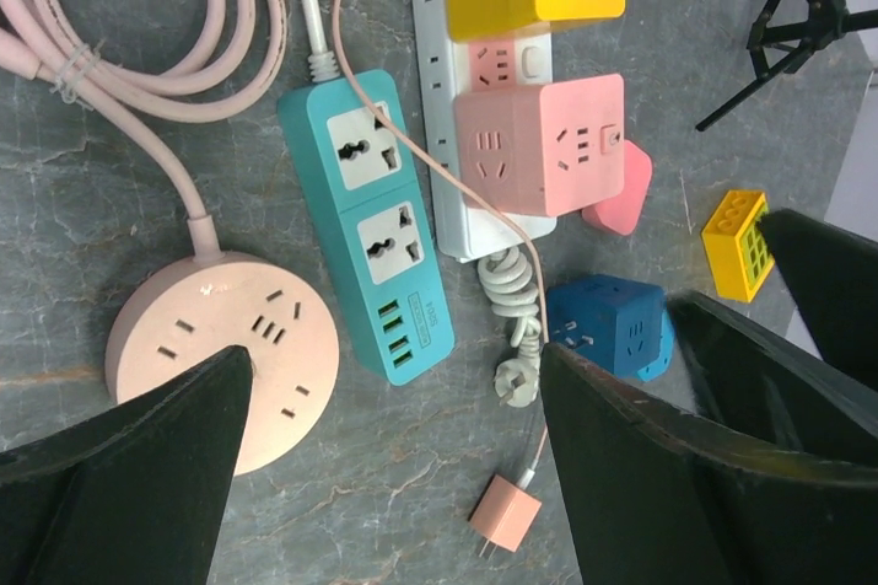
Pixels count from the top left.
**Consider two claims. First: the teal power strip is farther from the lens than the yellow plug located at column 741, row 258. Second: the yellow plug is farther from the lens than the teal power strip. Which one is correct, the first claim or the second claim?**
The second claim

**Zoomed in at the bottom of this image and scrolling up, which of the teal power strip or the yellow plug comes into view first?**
The yellow plug

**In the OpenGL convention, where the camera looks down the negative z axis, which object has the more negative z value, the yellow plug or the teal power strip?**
The yellow plug

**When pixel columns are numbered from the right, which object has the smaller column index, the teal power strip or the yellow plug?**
The yellow plug

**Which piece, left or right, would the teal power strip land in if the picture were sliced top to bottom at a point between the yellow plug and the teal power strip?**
Left

